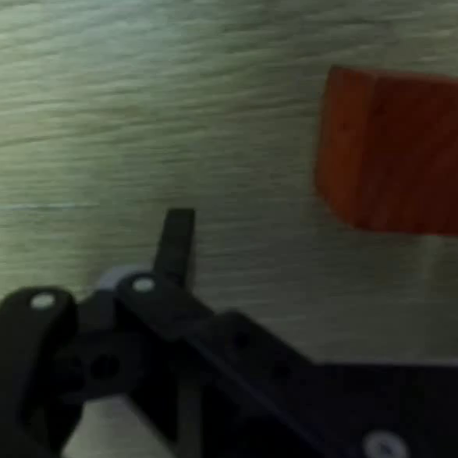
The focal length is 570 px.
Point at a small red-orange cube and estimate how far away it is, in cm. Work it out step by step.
Location: (417, 143)
Opposite edges: (409, 232), (425, 74)
Apparent size = √((425 − 409)² + (232 − 74)²) = 159 px
Real size ≈ 4.0 cm
Distance = focal length × real size / apparent size = 570 × 4.0 / 159 = 14.3 cm
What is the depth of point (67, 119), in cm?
17.1
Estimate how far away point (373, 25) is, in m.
0.172
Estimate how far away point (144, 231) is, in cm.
18.1
